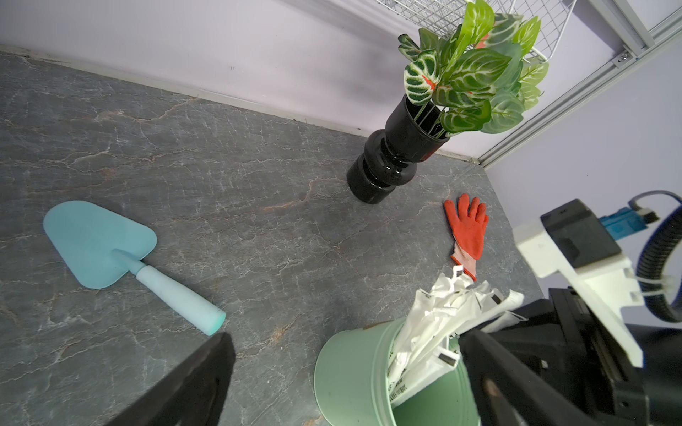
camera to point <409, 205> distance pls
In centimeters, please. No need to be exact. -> 53 cm
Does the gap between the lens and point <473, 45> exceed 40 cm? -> no
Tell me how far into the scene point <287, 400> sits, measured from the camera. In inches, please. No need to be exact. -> 11 in
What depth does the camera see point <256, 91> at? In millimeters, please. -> 453 mm
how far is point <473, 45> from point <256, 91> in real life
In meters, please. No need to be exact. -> 0.37 m
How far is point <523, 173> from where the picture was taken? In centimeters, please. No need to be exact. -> 72 cm
